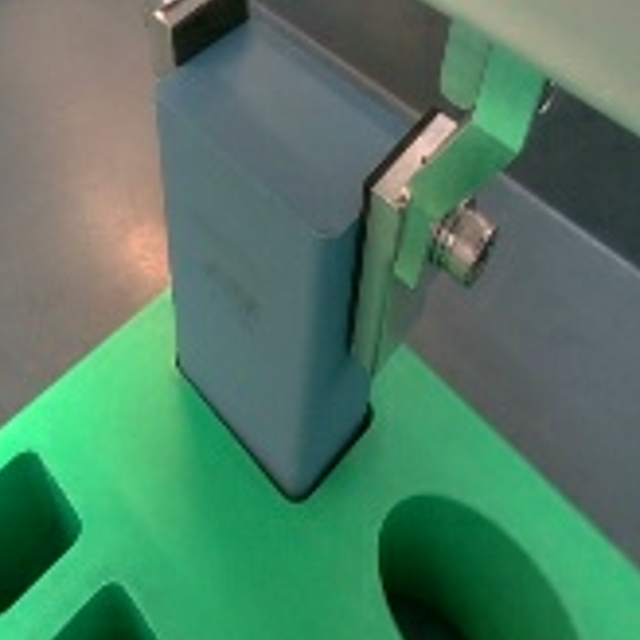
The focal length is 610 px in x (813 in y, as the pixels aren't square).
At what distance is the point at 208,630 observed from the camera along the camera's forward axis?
135 millimetres

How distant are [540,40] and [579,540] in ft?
0.39

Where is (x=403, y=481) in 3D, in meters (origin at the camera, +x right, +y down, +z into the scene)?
(0.022, 0.033, 0.164)

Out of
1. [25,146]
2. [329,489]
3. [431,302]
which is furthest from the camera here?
[25,146]

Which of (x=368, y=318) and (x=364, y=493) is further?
(x=364, y=493)

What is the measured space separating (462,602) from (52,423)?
0.13 m

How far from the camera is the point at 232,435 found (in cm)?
16.3

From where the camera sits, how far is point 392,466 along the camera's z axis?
0.543 feet

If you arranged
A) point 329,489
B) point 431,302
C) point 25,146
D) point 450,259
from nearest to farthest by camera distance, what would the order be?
point 450,259
point 329,489
point 431,302
point 25,146

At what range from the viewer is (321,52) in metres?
0.36

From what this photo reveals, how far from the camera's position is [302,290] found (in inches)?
4.57

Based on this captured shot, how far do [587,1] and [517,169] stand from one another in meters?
0.25

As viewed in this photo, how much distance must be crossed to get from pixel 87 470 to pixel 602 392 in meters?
0.20

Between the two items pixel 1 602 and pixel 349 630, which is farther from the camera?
pixel 1 602

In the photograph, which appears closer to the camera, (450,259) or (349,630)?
(450,259)

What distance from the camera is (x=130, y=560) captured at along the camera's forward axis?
0.14 metres

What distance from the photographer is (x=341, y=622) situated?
0.14 m

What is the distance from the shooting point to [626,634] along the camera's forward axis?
0.493ft

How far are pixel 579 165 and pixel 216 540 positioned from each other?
225 mm

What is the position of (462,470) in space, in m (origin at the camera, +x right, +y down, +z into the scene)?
(0.038, 0.031, 0.168)

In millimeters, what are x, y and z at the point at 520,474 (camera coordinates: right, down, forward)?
(55, 32, 170)

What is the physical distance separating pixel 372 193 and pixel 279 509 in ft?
0.24

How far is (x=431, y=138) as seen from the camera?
0.11m
